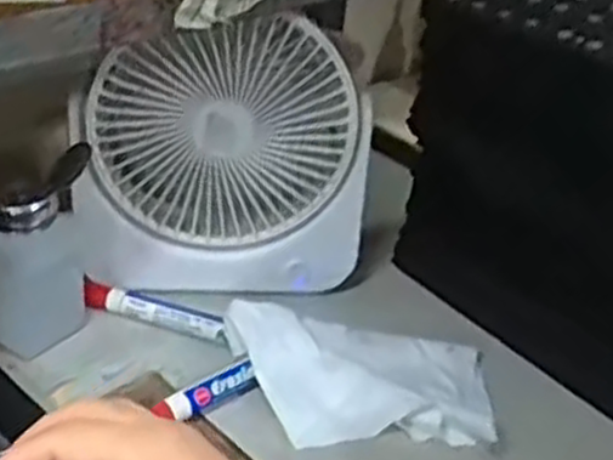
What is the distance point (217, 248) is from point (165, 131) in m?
0.090

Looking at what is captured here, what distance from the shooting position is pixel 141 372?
0.588m

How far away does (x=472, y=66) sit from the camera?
1.988 feet

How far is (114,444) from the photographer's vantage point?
0.364 meters

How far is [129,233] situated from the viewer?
0.636 metres

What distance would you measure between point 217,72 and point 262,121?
1.72 inches

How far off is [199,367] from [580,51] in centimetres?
29.6

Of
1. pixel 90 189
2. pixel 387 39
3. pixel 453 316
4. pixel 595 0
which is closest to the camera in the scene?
pixel 595 0

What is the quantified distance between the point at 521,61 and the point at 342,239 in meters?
0.169

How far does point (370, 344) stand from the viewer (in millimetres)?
619

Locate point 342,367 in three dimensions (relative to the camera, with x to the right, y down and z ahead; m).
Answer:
(0.022, 0.084, 0.592)

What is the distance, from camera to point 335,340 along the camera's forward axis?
2.010ft

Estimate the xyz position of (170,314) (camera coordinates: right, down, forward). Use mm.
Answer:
(-89, 55, 625)

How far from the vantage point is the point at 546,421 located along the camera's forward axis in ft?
1.882

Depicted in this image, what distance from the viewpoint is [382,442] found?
563 millimetres

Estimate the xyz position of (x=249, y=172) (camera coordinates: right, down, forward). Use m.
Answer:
(-0.037, -0.037, 0.627)

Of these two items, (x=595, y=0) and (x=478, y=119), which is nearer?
(x=595, y=0)

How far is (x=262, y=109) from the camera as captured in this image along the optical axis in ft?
1.965

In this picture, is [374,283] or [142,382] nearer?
[142,382]

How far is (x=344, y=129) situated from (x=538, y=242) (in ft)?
0.472

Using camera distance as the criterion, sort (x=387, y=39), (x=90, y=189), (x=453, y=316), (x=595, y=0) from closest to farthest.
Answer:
1. (x=595, y=0)
2. (x=90, y=189)
3. (x=453, y=316)
4. (x=387, y=39)

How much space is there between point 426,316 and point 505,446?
15.6 centimetres

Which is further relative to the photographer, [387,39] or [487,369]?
[387,39]
